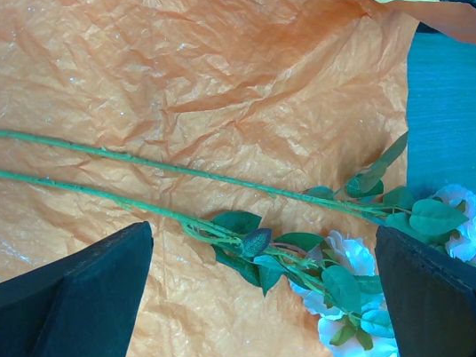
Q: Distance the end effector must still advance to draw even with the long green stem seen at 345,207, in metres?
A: Around 0.134 metres forward.
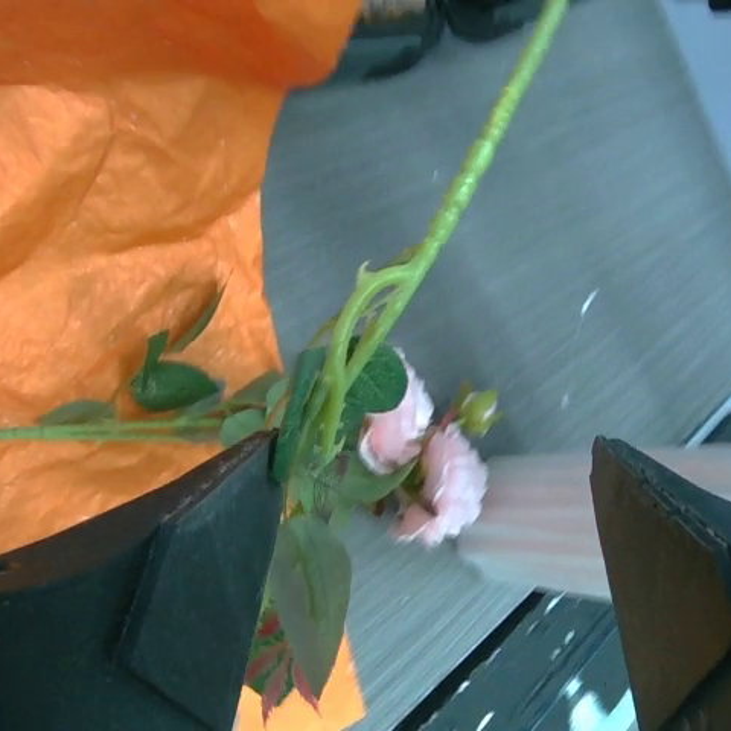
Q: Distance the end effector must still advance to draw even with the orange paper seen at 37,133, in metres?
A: Around 0.185 metres forward.
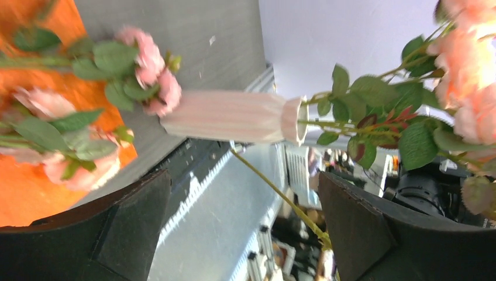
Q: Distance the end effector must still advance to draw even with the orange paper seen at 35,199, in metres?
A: Around 0.049 metres forward.
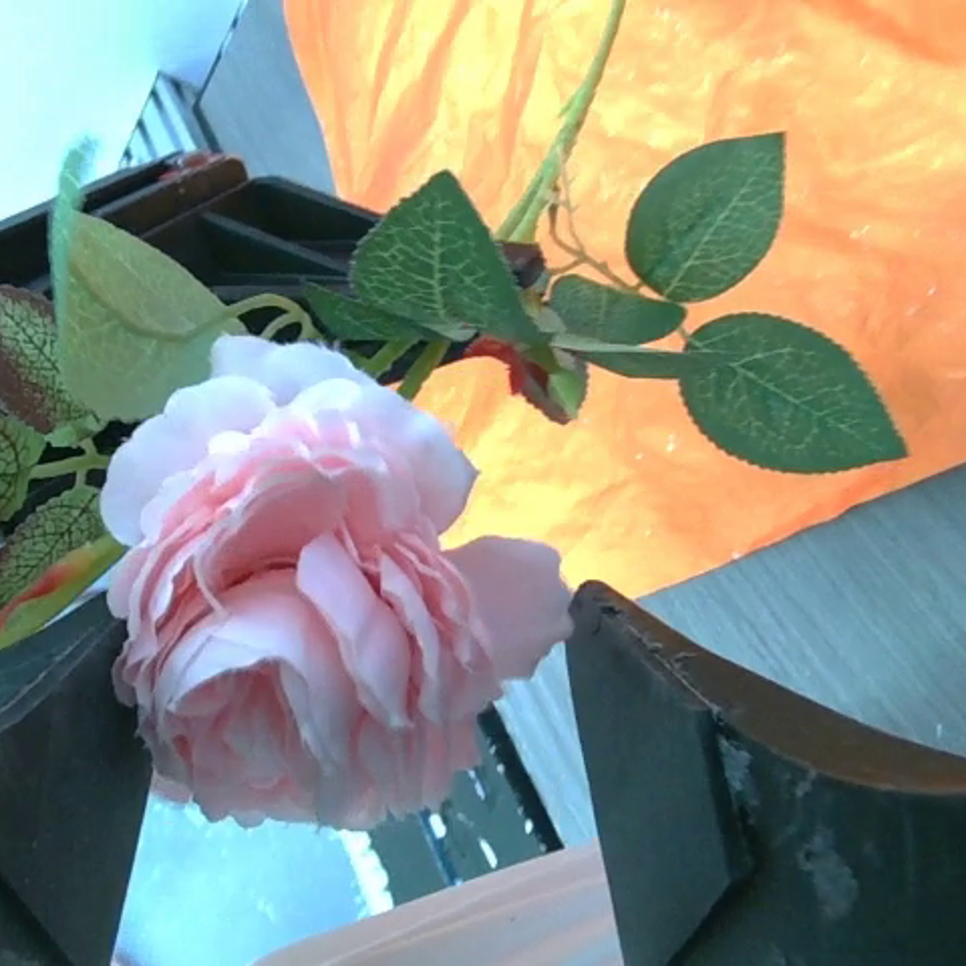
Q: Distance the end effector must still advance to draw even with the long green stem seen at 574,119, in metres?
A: Around 0.278 metres forward.
